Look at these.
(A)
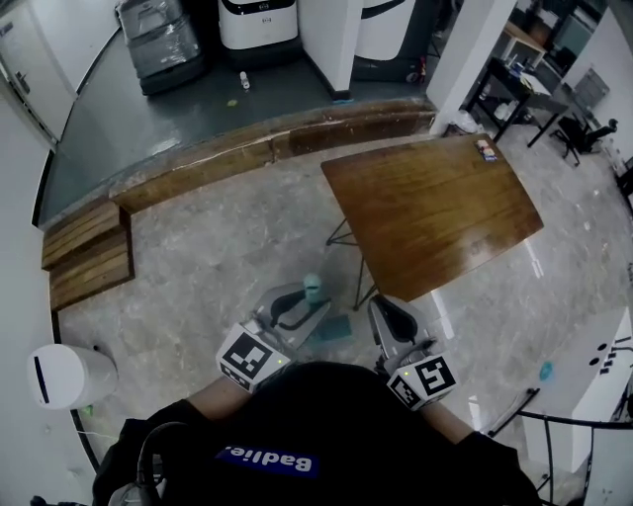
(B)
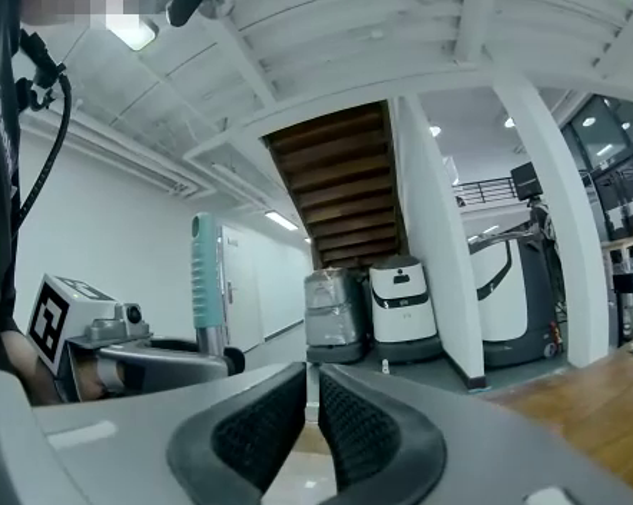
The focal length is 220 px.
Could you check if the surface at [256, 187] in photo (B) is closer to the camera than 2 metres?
no
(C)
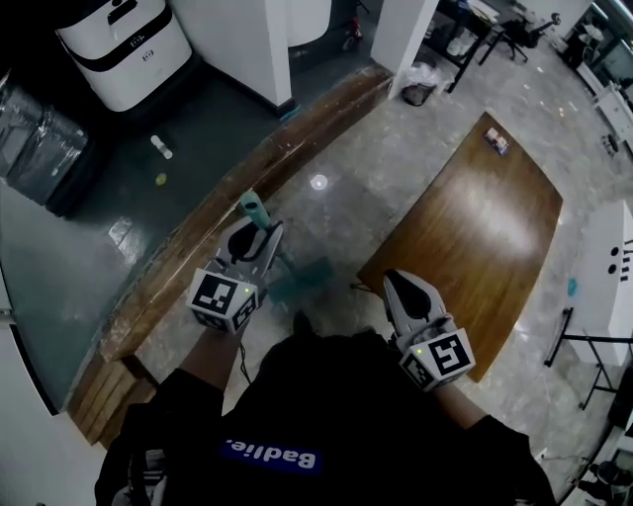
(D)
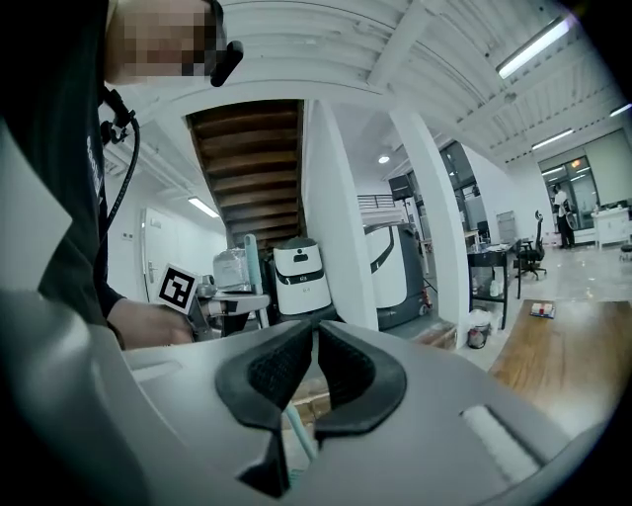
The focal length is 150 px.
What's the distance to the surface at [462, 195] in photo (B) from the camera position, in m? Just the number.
6.16
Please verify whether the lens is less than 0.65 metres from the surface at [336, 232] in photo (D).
no
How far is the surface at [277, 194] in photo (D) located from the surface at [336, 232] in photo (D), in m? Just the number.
1.21
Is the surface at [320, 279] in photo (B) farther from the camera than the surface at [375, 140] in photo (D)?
no
